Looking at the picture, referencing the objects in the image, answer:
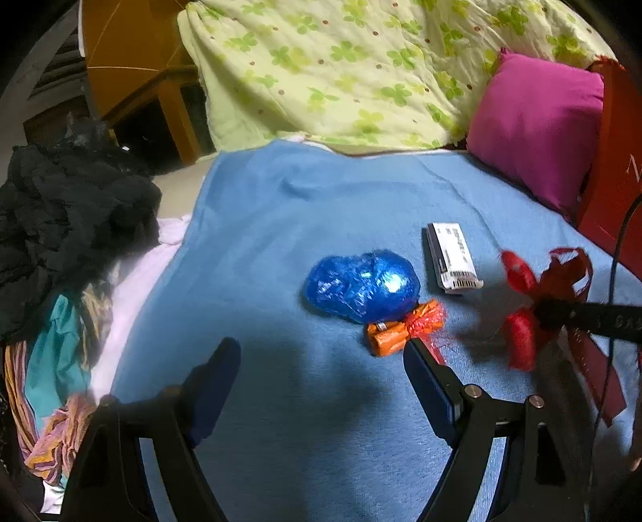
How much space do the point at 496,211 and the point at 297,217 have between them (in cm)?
33.5

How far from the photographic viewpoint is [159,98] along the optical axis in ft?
1.750

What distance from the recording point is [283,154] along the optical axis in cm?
49.9

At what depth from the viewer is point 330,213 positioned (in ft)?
1.292

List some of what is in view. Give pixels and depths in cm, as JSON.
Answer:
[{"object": "orange wrapper", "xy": [395, 331], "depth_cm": 19.3}, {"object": "blue blanket", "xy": [281, 209], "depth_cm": 43.7}, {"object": "blue foil wad", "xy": [361, 287], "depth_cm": 19.4}, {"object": "white barcode box", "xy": [452, 257], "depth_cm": 23.3}]

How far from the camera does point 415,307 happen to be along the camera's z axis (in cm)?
21.0

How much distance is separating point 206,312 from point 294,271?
0.415 feet

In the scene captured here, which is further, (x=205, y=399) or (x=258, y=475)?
(x=258, y=475)

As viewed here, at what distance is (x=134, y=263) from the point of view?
1.468ft

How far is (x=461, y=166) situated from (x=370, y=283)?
0.473 meters

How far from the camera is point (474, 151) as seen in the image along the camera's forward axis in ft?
1.560

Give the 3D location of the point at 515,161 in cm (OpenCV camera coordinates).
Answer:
(39.7, -23.1, 34.0)

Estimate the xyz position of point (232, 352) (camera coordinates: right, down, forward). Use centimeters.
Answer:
(-4.0, 3.5, 10.3)

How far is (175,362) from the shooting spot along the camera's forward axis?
0.239 metres

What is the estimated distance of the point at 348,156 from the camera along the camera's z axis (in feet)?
1.983

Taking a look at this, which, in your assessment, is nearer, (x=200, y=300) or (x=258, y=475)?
(x=258, y=475)

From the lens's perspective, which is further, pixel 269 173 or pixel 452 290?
pixel 269 173

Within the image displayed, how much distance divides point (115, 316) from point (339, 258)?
0.418m
